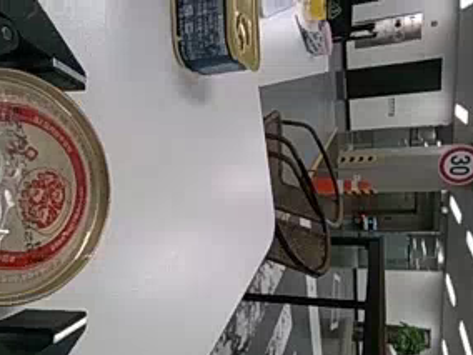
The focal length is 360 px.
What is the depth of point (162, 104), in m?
0.247
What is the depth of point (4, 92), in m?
0.115
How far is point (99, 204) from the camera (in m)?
0.152
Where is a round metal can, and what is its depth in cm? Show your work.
Pixel: (62, 195)
Endpoints: (28, 74), (28, 300)
Size in pixels = 300 − 74 = 226 px
True size ≈ 7.7 cm
Distance = focal length × true size ÷ size in pixels = 360 × 7.7 ÷ 226 = 12.3 cm
